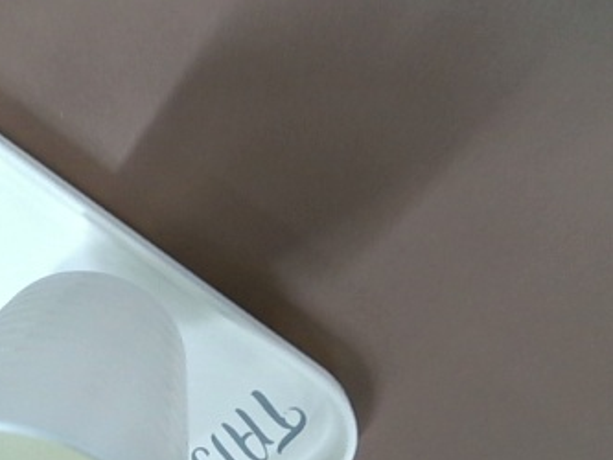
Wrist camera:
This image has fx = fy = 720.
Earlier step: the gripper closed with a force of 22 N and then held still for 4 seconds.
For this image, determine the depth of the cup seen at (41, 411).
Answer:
0.120 m
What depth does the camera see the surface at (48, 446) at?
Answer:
0.182 m
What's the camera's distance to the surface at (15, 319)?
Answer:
0.159 m
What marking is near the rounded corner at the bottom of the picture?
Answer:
Dark grey lettering
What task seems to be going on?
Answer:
A cup-like object seems to be being placed on or picked up from a white tray.
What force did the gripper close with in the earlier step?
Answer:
22 N
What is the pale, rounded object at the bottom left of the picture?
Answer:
A whitish, cup-like object
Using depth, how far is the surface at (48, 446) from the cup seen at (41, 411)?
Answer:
0.071 m
